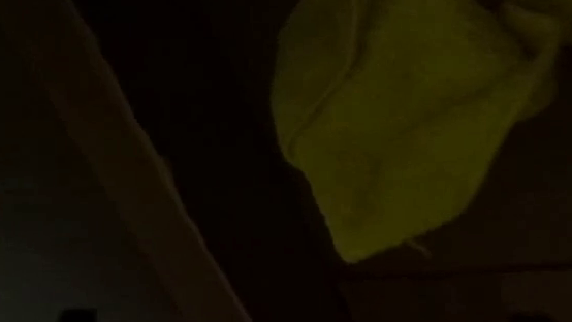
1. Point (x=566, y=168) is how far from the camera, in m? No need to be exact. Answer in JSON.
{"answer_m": 0.36}
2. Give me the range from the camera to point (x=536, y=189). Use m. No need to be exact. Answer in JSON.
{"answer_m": 0.38}
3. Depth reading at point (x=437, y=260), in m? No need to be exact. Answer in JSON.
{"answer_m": 0.43}
